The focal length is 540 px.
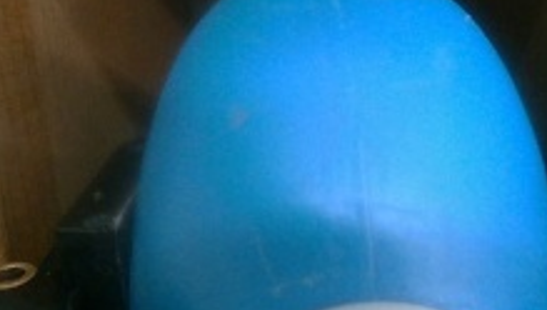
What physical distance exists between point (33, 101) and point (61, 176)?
1.4cm

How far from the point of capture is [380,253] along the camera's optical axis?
0.227 ft

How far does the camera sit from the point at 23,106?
3.23 inches

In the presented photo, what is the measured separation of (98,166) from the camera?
0.097 meters

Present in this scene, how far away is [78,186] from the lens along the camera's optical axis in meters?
0.088

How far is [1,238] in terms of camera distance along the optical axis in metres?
0.068

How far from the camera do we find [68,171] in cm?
8.5

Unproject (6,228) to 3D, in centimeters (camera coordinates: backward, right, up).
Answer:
(-6.9, -3.4, -0.9)

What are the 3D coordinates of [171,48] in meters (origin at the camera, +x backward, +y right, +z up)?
(-0.177, -0.034, 0.035)

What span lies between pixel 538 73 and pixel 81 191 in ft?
0.300

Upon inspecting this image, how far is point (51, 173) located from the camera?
0.264 ft

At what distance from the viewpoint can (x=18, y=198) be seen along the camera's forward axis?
79 mm

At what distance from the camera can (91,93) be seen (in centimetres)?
10.8

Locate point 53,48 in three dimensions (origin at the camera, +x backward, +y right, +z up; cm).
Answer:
(-9.4, -3.8, 1.9)
